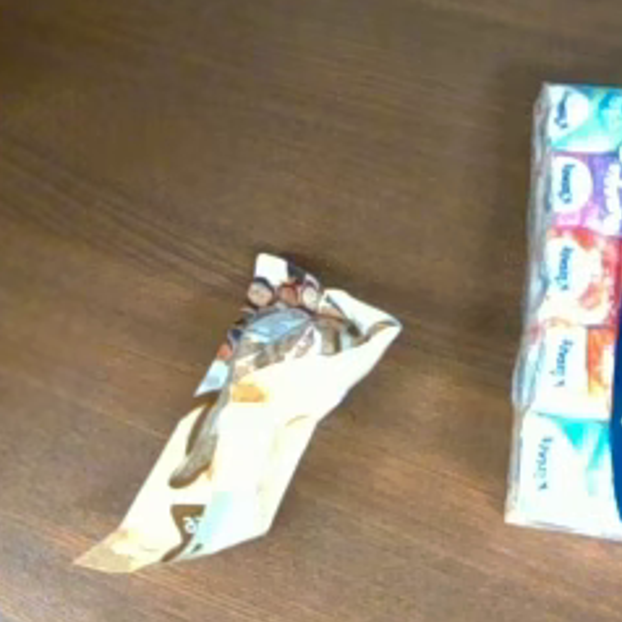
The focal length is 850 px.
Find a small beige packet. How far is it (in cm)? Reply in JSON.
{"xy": [309, 338], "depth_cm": 48.0}
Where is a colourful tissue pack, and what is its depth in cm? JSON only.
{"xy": [594, 442], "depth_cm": 43.1}
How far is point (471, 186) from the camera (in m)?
0.57
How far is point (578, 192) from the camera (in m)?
0.49
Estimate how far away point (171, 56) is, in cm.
66.2
